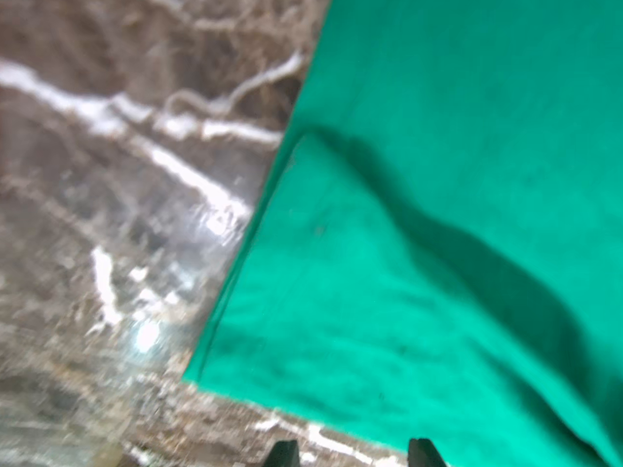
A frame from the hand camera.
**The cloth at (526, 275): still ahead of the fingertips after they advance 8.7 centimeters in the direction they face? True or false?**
False

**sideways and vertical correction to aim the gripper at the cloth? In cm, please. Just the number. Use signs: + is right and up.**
(7, 3)

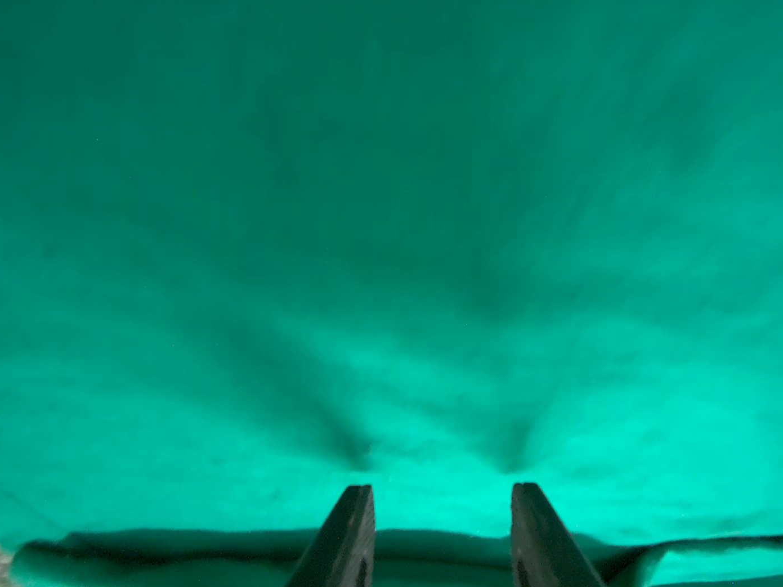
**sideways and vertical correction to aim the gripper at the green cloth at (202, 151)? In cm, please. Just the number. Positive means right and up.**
(-3, 8)

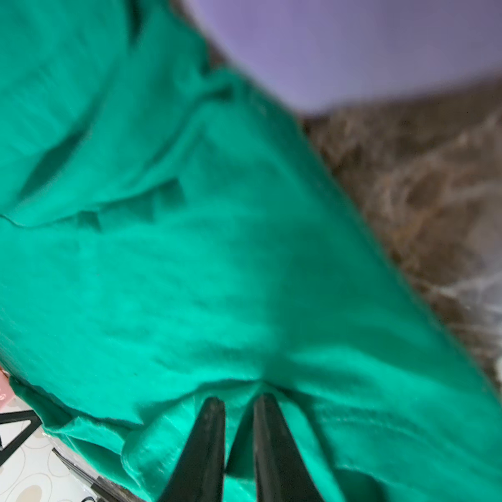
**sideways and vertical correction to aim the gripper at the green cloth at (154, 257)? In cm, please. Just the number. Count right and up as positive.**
(-3, 4)

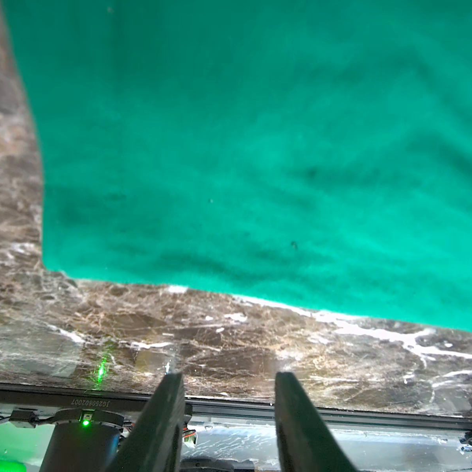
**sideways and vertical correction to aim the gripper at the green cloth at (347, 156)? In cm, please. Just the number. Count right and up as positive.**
(4, 7)

